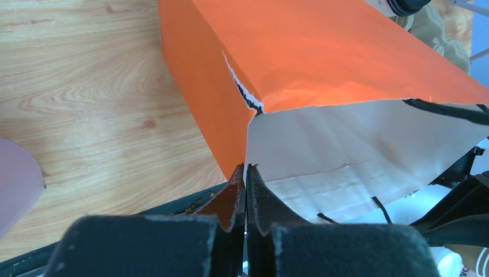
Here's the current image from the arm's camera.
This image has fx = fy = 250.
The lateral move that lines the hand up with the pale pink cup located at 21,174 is 25 cm to the left.
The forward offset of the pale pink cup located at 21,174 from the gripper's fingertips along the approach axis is 6 cm.
